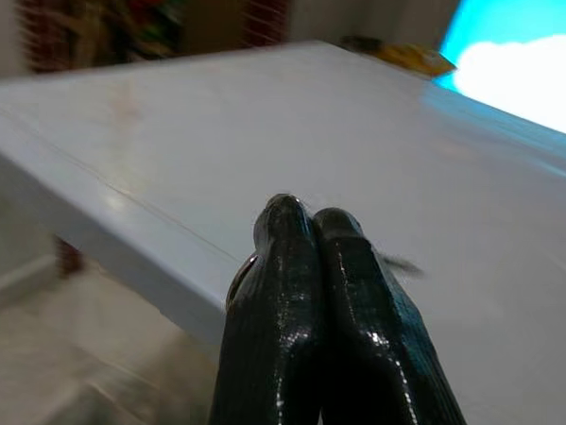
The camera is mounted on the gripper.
How do point <517, 410> and point <229, 191> compare, which is closer to the camera?
Answer:
point <517, 410>
I'd like the distance from the camera to point <156, 157>. I need it in cm.
Answer:
31.8 cm
Say how far point <518, 227> is from point <129, 276>. I need it in cm.
Answer:
32.7 cm
Given 60 cm, is point <129, 276> nearer the camera than that?
Answer:
yes
